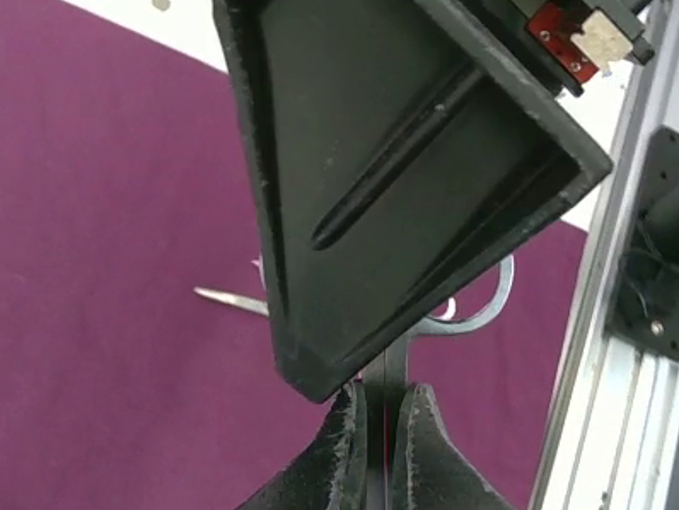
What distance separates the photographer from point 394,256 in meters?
0.123

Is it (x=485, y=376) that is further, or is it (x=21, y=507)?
(x=485, y=376)

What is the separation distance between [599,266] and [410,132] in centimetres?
42.7

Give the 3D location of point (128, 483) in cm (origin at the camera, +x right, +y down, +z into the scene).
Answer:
(-11.5, 12.7, 38.0)

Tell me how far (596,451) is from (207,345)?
0.885 ft

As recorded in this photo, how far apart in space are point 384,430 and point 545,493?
1.175ft

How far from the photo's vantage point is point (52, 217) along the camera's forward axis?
1.404 feet

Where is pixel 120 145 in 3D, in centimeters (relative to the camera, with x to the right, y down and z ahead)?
(-13.9, -7.0, 45.3)

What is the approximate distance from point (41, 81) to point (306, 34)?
397 millimetres

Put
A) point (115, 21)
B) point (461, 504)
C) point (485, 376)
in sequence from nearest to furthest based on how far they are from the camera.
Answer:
point (461, 504) < point (485, 376) < point (115, 21)

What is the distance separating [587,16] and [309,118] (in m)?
0.050

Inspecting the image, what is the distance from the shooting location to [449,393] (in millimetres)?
432

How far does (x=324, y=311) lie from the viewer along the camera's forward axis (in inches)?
5.24

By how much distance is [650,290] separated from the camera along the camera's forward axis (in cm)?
47.6

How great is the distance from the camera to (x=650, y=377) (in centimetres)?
46.5

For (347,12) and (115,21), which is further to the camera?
(115,21)

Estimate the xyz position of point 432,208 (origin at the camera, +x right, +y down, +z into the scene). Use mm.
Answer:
(17, -8, 117)

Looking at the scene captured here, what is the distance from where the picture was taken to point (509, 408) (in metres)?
0.436

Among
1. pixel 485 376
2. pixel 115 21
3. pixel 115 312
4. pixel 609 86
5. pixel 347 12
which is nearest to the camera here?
pixel 347 12

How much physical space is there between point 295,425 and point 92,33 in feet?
0.974

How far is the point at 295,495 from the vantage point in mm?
86

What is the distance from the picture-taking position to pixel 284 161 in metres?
0.124
